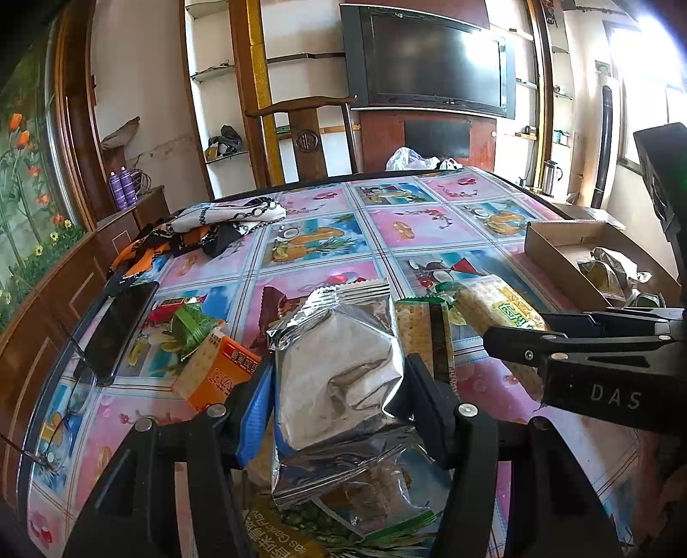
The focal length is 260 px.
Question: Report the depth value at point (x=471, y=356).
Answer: 0.171 meters

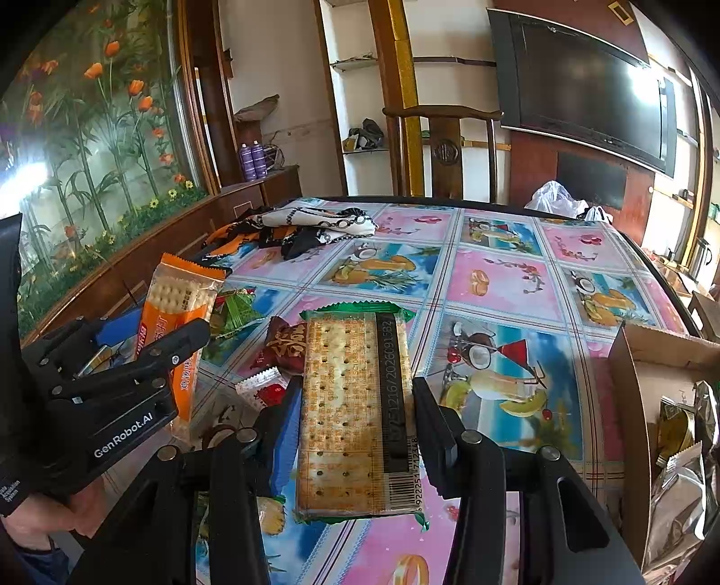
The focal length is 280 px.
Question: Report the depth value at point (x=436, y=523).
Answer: 0.113 meters

